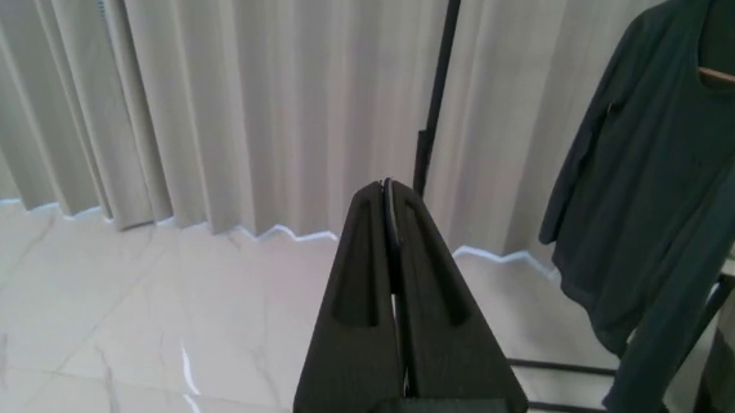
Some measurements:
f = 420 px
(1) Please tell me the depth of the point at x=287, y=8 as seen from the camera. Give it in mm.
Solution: 1301 millimeters
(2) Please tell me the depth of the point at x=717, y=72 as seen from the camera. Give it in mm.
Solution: 727 millimeters
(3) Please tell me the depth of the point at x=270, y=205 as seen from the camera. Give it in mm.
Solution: 1694 millimeters
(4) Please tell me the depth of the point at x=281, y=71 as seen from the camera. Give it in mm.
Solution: 1417 millimeters
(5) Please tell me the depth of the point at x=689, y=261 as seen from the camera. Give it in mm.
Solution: 778 millimeters
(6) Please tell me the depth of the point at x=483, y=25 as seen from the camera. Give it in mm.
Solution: 1295 millimeters
